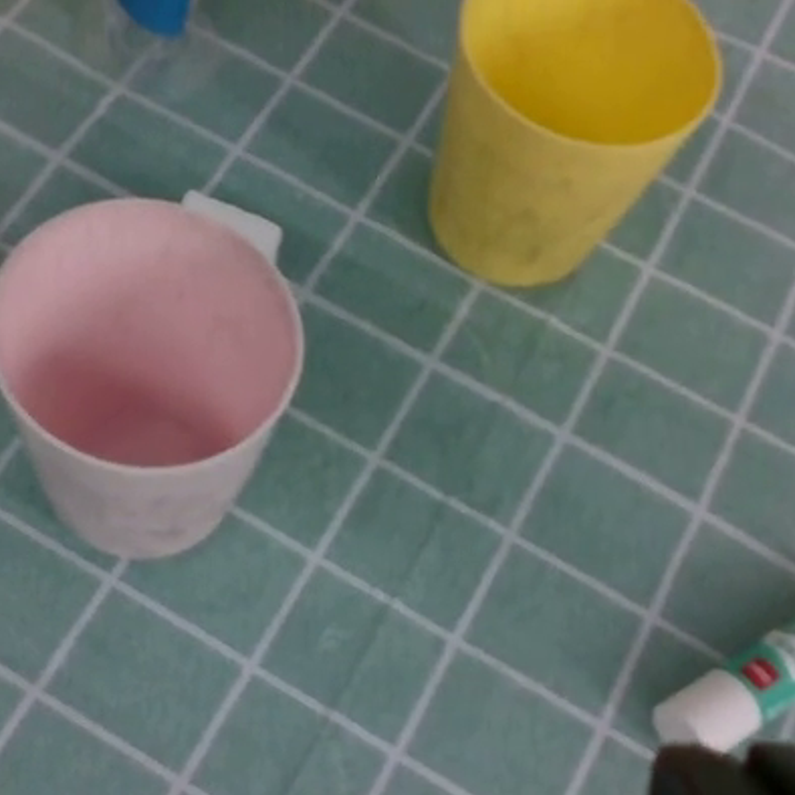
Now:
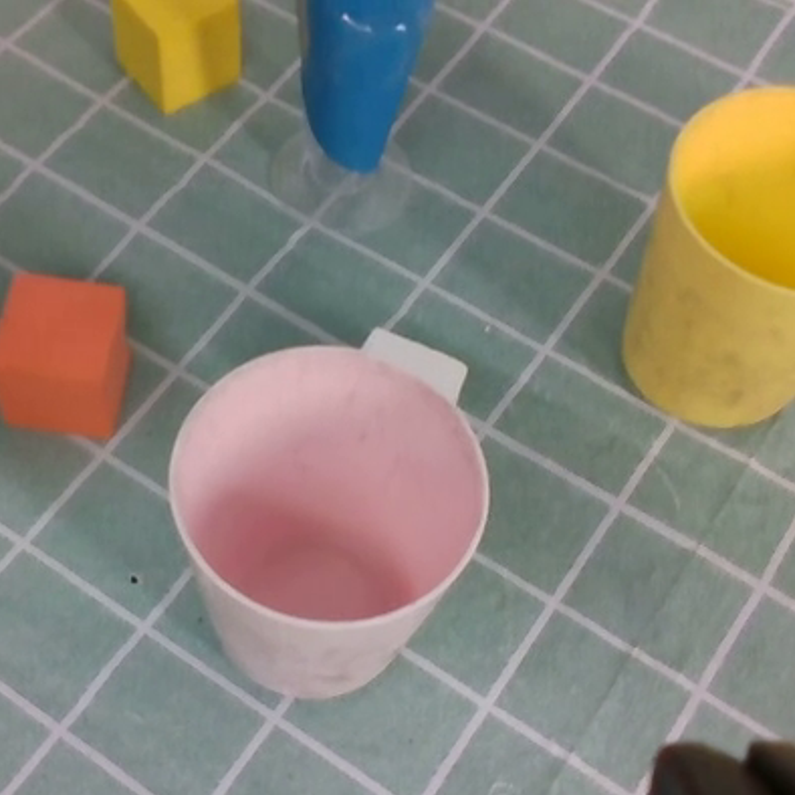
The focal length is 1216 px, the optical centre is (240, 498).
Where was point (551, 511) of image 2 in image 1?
[369, 370]
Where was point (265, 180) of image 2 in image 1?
[72, 45]
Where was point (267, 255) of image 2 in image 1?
[78, 121]
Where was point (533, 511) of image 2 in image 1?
[352, 371]
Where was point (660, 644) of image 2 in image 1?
[474, 493]
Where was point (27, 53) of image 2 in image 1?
out of view
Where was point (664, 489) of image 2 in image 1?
[473, 347]
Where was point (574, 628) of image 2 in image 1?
[394, 481]
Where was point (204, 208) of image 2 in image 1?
[10, 73]
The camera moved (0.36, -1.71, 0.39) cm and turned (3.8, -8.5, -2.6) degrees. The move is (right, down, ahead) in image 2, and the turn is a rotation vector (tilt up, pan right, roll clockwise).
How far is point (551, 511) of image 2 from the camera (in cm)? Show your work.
Same point in image 1: (369, 370)
Lens distortion: small
With the camera's turn undone = (369, 370) rotated by (-3.8, 8.5, 2.6) degrees = (559, 459)
Disparity in y = 459 − 511 = -52 px
Pixels from centre = 459 − 498 = -39 px
Depth = (focal length × move down − pixels from centre × move ahead) / disparity = (1216 × (-1.71) − (-39) × 0.39) / (-52) = (-2079.36 − (-15.21)) / (-52) = -2064.15 / (-52) = 39.7 cm
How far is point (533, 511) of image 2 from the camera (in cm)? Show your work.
Same point in image 1: (352, 371)
Lens distortion: small
With the camera's turn undone = (352, 371) rotated by (-3.8, 8.5, 2.6) degrees = (541, 459)
Disparity in y = 459 − 511 = -52 px
Pixels from centre = 459 − 498 = -39 px
Depth = (focal length × move down − pixels from centre × move ahead) / disparity = (1216 × (-1.71) − (-39) × 0.39) / (-52) = (-2079.36 − (-15.21)) / (-52) = -2064.15 / (-52) = 39.7 cm
